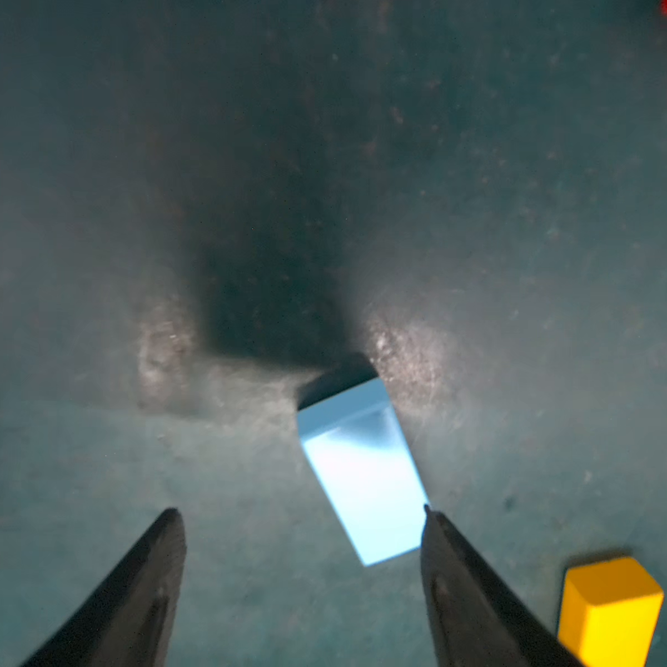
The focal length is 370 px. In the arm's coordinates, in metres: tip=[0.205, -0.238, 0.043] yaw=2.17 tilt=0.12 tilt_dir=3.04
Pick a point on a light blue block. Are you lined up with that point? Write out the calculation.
Light blue block: pixel (352, 436)
Where the gripper would land: (295, 457)
Error right in the image: about 0.015 m
Error up in the image: about 0.017 m
Image right, in the arm's axes = (cos(yaw), sin(yaw)) = (cos(2.17), sin(2.17)) = (-0.564, 0.826)
Image up, in the arm's axes = (-sin(yaw), cos(yaw)) = (-0.826, -0.564)
Move = error right * image right + error up * image up = 0.015 * (-0.564, 0.826) + 0.017 * (-0.826, -0.564) = (-0.023, 0.003) m
New position = tip + move = (0.205, -0.238) + (-0.023, 0.003) = (0.182, -0.235) m
Length of the move = sqrt((-0.023)^2 + 0.003^2) = 0.023 m
Lined up (within 0.02 m)? 0.023 >= 0.02, so no
